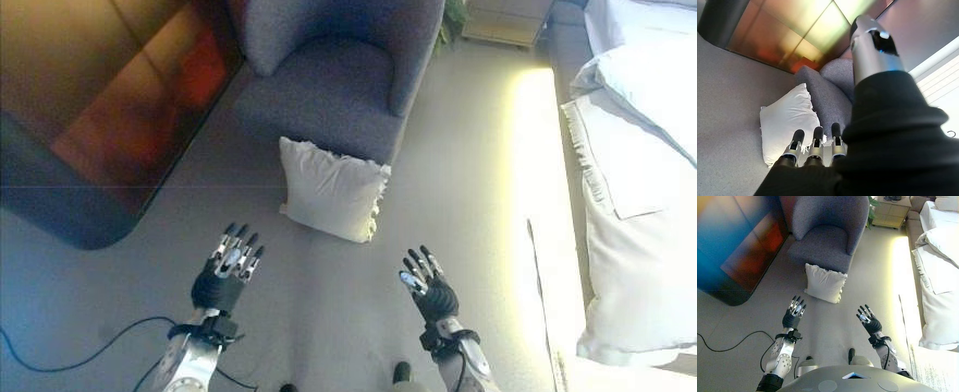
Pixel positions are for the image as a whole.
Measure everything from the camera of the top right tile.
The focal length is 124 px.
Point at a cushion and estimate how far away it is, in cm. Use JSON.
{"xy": [787, 122], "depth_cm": 64.6}
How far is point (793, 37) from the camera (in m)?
1.155
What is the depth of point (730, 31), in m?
0.890
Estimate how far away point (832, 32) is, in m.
1.288
